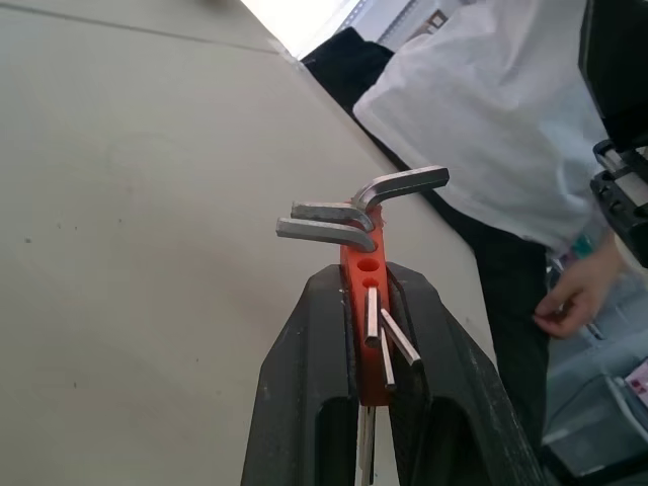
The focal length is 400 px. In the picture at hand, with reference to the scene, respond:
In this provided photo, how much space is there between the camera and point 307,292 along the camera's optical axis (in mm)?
80

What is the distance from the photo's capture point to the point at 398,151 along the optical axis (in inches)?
23.20

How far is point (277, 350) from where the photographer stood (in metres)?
0.07

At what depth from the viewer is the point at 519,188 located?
55.1cm

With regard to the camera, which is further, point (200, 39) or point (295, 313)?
point (200, 39)

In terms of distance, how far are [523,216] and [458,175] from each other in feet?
0.37

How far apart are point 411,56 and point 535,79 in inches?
6.81

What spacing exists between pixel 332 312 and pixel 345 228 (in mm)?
22

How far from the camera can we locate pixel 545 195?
0.54 metres

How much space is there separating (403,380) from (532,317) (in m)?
0.56

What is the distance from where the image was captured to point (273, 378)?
6.4 cm

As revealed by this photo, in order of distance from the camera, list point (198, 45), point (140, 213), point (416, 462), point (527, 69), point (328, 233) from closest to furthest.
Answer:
1. point (416, 462)
2. point (328, 233)
3. point (140, 213)
4. point (198, 45)
5. point (527, 69)

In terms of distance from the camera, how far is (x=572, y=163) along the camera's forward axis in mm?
515

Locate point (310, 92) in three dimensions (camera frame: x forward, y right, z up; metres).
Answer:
(0.500, -0.019, 0.191)

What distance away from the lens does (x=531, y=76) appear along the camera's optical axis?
1.630ft

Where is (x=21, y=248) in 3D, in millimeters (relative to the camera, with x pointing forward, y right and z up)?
(116, -89, -1)

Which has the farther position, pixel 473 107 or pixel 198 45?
pixel 473 107

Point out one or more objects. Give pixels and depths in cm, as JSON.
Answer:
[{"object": "loose hex key", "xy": [405, 185], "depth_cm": 8.9}]
